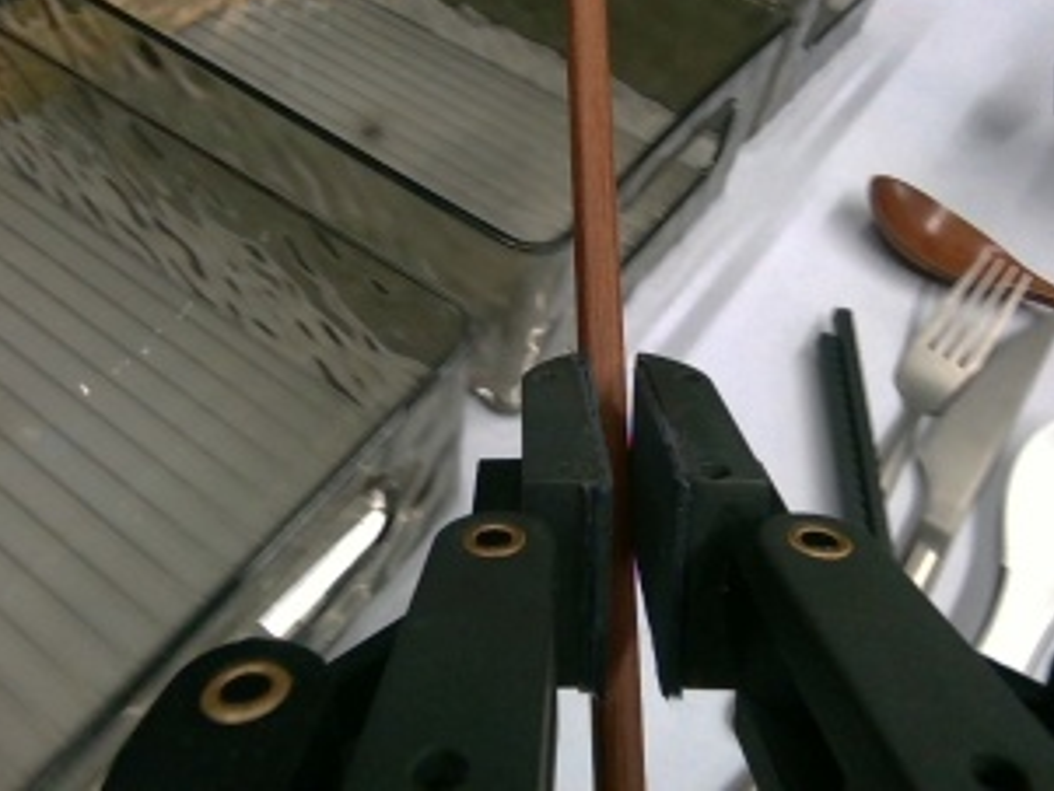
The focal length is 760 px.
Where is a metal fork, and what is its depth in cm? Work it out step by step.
Position in the image: (947, 348)
Endpoints: (906, 347), (960, 385)
Span in the image = sqrt((960 - 906)^2 + (385 - 347)^2) = 66 px
Physical span: about 2.2 cm
Distance from the camera = focal length * physical span / span in the image = 760 * 2.2 / 66 = 25.3 cm
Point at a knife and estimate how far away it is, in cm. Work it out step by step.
Position in the image: (961, 446)
Endpoints: (934, 425), (996, 456)
Span in the image = sqrt((996 - 934)^2 + (456 - 425)^2) = 69 px
Physical span: about 2.2 cm
Distance from the camera = focal length * physical span / span in the image = 760 * 2.2 / 69 = 24.2 cm
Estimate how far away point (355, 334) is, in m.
0.204
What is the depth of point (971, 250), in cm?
28.7
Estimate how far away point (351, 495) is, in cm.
15.0
